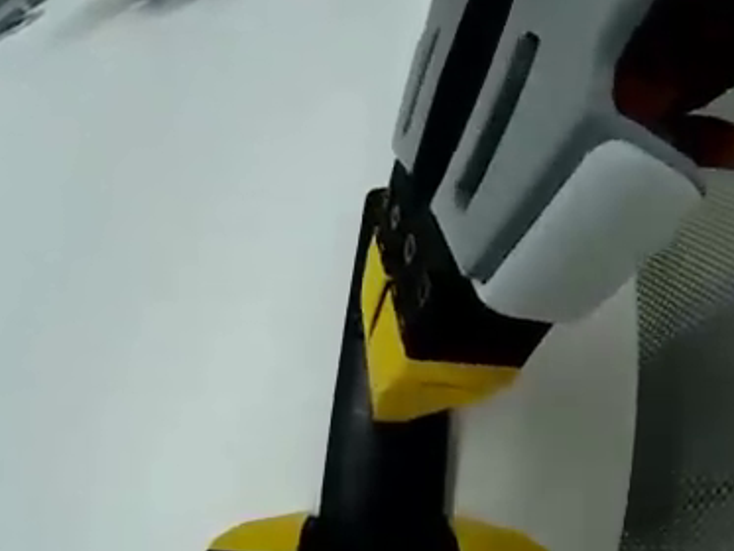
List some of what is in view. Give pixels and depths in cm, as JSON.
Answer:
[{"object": "white counter", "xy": [87, 317], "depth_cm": 16.1}, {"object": "black remote control", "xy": [382, 485], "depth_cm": 10.9}]

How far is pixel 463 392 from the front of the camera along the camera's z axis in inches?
3.61

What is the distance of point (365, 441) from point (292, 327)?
5.8 cm

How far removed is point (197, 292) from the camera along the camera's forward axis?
167 mm

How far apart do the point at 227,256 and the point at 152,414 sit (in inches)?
2.93

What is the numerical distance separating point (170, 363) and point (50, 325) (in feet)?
0.254

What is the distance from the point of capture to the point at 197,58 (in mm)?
281

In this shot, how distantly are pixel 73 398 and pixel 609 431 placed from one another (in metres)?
0.218

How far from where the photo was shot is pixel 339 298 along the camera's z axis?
0.540 feet

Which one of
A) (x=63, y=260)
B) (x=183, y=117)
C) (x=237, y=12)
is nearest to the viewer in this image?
(x=63, y=260)

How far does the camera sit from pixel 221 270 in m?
0.173

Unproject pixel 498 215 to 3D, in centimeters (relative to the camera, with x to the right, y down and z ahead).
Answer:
(1.7, -0.8, 5.1)

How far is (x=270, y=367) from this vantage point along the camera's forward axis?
14.9 cm

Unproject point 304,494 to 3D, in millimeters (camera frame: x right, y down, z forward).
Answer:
(-22, 73, 125)

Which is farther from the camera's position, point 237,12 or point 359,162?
point 237,12

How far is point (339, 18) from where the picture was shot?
311mm

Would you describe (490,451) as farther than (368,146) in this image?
No

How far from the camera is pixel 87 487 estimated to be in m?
0.121
